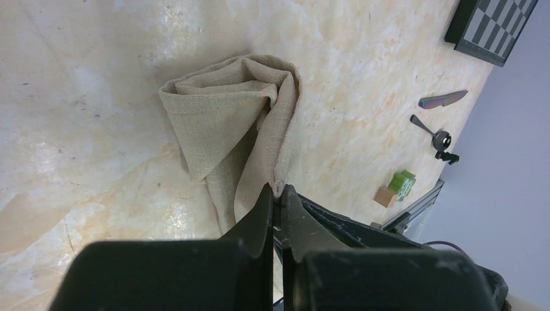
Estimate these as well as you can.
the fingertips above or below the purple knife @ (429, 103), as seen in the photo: below
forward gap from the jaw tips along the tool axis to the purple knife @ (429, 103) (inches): 10.0
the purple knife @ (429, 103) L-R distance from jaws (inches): right by 8.9
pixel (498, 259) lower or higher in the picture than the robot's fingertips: lower
